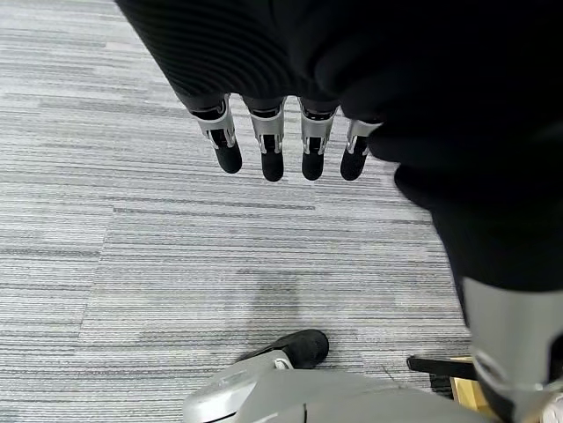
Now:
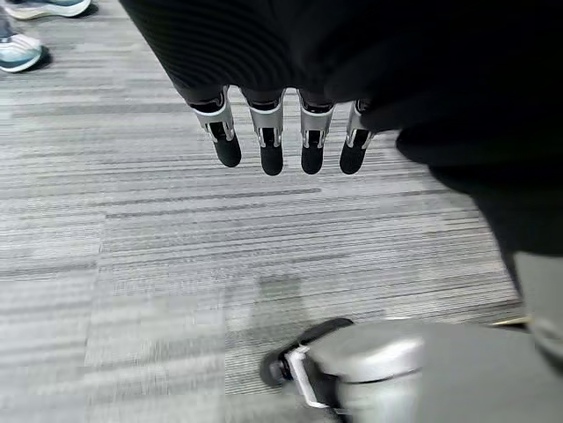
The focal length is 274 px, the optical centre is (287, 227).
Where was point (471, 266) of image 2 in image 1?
[447, 299]
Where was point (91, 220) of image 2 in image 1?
[100, 212]
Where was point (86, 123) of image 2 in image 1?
[107, 120]
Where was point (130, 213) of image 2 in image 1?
[136, 209]
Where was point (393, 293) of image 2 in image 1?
[367, 315]
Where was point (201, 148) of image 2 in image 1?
[209, 155]
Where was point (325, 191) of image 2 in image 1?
[318, 210]
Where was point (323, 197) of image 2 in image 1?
[316, 215]
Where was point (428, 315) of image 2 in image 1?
[397, 340]
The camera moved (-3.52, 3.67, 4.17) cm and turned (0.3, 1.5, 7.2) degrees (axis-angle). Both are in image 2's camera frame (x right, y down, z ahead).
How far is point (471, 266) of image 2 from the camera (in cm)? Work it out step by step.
In image 1: (447, 299)
Lens distortion: small
With the camera's turn undone = (447, 299) rotated by (-0.3, -1.5, -7.2) degrees = (445, 280)
Parallax in x = 445 - 471 = -26 px
Pixels from centre = 445 - 287 = 158 px
Depth = (focal length × move right - pixels from centre × move ahead) / parallax = (274 × (-3.52) - 158 × 4.17) / (-26) = (-964.48 - 658.86) / (-26) = -1623.34 / (-26) = 62.4 cm
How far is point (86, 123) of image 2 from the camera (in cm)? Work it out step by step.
In image 1: (107, 120)
Lens distortion: small
With the camera's turn undone = (107, 120) rotated by (-0.3, -1.5, -7.2) degrees = (85, 144)
Parallax in y = 144 - 123 = 21 px
Pixels from centre = 144 - 227 = -83 px
Depth = (focal length × move down - pixels from centre × move ahead) / parallax = (274 × 3.67 - (-83) × 4.17) / 21 = (1005.58 - (-346.11)) / 21 = 1351.69 / 21 = 64.4 cm
